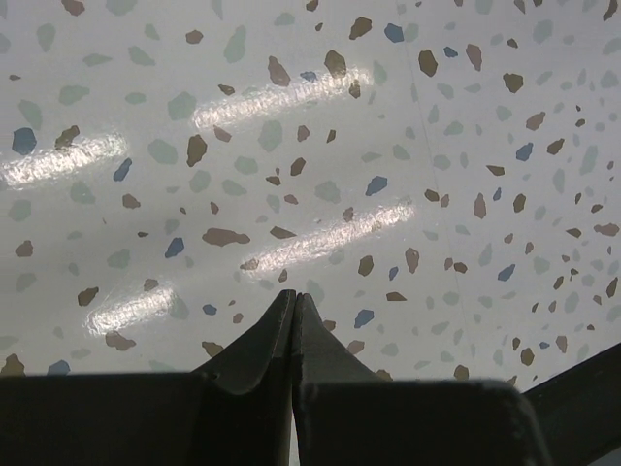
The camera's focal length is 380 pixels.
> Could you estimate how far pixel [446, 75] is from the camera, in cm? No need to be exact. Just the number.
28
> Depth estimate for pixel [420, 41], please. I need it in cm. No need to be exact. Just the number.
27
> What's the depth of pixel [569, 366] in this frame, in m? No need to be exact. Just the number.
0.37
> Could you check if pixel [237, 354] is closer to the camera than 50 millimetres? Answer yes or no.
no
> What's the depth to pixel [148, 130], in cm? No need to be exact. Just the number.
23
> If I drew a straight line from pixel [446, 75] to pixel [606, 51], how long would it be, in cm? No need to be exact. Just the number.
16
